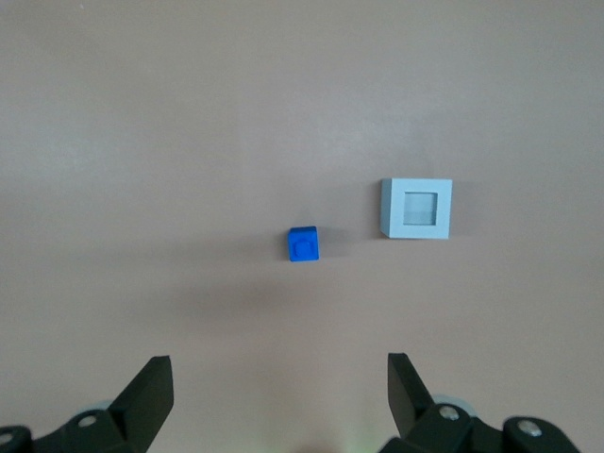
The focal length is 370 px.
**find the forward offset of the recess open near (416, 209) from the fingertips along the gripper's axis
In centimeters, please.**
roughly 40.6 centimeters

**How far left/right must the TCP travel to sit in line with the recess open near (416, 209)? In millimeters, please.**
right by 175 millimeters

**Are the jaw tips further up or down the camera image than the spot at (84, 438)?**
up

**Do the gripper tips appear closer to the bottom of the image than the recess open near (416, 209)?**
yes

